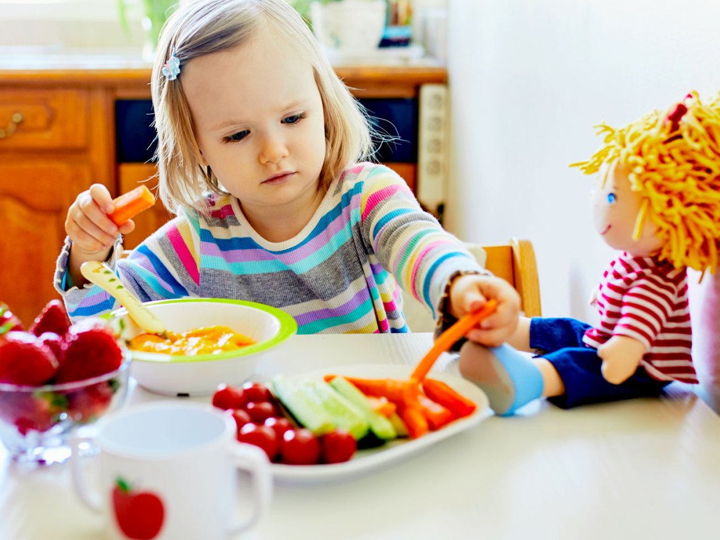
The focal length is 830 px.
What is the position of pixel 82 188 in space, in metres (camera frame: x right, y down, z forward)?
(-0.75, -0.22, 2.26)

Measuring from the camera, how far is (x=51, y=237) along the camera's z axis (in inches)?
91.6

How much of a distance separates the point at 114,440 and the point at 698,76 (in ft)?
1.89

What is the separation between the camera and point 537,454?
0.63 metres

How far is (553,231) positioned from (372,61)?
128 centimetres

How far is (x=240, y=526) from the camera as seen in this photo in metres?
0.50

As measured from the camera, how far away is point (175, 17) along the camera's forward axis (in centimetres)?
109

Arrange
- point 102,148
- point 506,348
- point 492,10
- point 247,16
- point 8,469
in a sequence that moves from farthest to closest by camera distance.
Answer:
point 102,148 → point 492,10 → point 247,16 → point 506,348 → point 8,469

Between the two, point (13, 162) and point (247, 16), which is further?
point (13, 162)

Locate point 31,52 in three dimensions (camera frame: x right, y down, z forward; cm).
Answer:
(-108, -71, 275)

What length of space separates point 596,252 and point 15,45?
2.40 metres

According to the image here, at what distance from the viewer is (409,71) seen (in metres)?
2.22

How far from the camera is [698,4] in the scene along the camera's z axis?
0.74 metres

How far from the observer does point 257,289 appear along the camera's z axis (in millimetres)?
1135

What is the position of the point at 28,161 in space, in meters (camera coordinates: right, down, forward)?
(-0.89, -0.29, 2.26)

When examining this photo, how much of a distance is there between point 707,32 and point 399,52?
1.88 m

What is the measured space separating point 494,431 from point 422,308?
2.87 ft

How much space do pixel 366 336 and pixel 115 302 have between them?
1.14 ft

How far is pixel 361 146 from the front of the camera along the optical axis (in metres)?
1.27

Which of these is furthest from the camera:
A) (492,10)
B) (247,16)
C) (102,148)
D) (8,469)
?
(102,148)

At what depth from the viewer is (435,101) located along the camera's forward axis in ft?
7.41

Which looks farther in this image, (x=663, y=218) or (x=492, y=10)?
(x=492, y=10)

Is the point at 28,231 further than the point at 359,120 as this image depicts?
Yes
